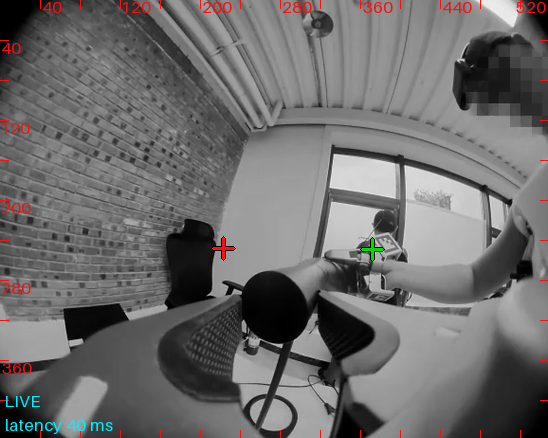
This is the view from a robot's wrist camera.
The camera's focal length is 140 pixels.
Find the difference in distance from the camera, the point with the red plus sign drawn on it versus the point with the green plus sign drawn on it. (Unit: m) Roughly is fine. 1.4 metres
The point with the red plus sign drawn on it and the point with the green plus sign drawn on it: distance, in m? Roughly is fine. 1.7 metres
